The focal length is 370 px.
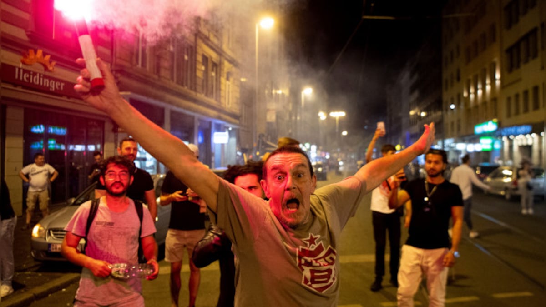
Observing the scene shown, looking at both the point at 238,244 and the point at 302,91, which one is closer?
the point at 238,244

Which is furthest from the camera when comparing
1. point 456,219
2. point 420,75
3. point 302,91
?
point 420,75

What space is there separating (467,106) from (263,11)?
1271 inches

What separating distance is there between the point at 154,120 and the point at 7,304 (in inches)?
469

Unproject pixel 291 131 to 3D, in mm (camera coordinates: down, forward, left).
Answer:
(-3097, 52250, -2677)

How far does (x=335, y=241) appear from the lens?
182cm

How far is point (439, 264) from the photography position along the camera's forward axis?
3.58 m

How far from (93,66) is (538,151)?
3080 cm

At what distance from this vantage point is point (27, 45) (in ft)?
29.8

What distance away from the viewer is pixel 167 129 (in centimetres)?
1634

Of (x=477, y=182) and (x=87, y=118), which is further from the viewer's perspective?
(x=87, y=118)

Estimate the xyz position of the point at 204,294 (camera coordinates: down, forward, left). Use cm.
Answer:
(188, 491, 92)

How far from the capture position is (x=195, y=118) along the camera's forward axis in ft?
62.5

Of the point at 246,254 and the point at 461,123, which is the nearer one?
the point at 246,254

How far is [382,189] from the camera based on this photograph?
525cm

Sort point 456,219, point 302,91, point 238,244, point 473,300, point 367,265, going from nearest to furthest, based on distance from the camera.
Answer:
point 238,244 < point 456,219 < point 473,300 < point 367,265 < point 302,91

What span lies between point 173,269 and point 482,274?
15.1ft

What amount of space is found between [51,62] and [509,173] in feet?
57.5

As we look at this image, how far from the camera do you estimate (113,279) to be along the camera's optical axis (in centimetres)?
264

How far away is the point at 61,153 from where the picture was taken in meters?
11.6

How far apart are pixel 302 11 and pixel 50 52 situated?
1201cm

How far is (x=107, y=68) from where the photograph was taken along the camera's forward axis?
1.37 m

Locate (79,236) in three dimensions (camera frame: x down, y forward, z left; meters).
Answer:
(0.61, 2.72, 1.43)
